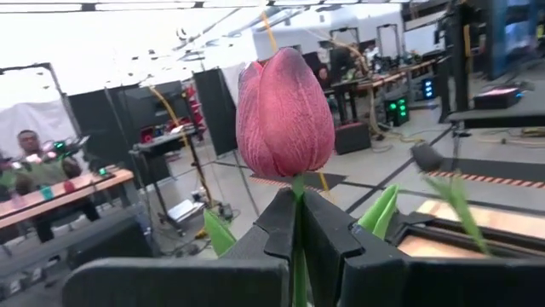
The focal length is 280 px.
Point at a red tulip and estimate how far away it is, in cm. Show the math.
Pixel: (284, 119)
Edges: (267, 61), (296, 174)
Apparent size = √((296 − 267)² + (174 − 61)²) = 117 px
Physical size ≈ 4.4 cm
Depth = focal length × physical size / apparent size = 280 × 4.4 / 117 = 10.5 cm
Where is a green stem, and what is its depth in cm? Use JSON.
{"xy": [298, 187], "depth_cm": 10.1}
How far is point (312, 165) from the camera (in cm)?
10.1
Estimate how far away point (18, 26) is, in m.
3.313
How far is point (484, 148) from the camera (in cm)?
310.9
